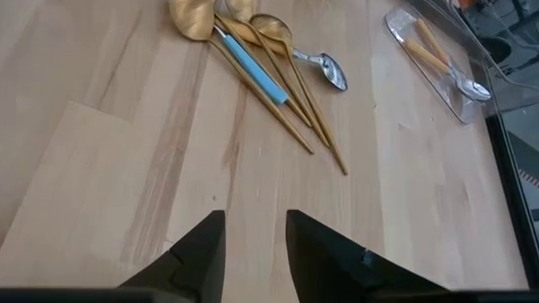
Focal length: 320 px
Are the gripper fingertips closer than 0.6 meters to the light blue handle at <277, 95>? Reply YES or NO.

YES

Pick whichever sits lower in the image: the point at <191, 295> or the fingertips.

The point at <191, 295> is lower in the image.

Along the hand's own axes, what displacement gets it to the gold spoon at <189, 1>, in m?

0.044 meters left, 0.094 meters up and 0.224 meters forward, gripper frame.

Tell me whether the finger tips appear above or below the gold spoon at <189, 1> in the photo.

In the photo, the finger tips are below the gold spoon at <189, 1>.

